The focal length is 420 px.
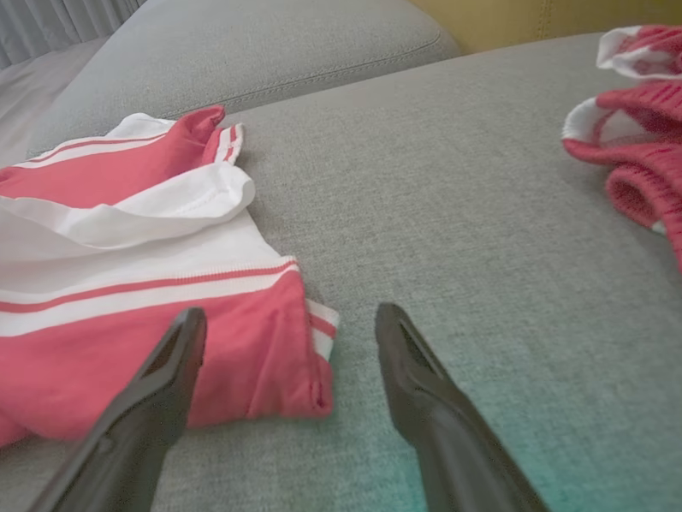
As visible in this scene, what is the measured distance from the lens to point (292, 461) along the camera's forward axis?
4.13 inches

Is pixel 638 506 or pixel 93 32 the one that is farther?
pixel 93 32

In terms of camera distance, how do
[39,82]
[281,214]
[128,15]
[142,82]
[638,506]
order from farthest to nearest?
[128,15] → [39,82] → [142,82] → [281,214] → [638,506]

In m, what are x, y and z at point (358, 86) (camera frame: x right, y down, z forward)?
(0.012, -0.123, 0.320)

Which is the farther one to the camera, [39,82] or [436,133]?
[39,82]

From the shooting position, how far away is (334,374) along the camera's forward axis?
0.122 m

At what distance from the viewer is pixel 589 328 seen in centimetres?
12.7

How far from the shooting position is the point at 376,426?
0.110 m

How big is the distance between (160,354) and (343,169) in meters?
0.143

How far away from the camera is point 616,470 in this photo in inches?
3.91

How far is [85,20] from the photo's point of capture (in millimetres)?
2905

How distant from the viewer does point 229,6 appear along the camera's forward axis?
68.1cm

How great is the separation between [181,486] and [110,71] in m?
0.620

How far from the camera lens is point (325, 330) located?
121 millimetres

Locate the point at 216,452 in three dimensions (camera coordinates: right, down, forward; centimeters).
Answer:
(-3.3, 5.3, 10.7)

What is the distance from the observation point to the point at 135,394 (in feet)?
0.241

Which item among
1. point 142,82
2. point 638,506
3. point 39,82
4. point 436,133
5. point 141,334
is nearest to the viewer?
point 638,506

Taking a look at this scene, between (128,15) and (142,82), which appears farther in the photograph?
(128,15)

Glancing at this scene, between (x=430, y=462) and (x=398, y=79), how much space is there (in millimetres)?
291

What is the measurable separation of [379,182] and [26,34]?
385.6 cm

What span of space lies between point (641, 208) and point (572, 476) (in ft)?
0.323

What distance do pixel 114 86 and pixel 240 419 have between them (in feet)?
1.762

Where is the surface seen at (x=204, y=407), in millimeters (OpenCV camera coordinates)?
(-37, 41, 108)
